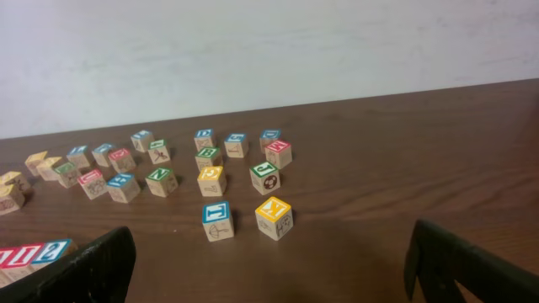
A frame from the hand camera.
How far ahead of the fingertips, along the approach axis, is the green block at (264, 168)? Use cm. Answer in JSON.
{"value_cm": 25.3}
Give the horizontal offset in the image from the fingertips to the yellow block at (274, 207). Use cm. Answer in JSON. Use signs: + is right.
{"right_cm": 0.7}
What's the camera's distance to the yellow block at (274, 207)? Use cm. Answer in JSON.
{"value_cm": 30.4}
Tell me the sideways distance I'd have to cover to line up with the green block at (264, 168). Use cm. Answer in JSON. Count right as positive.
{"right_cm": -0.5}
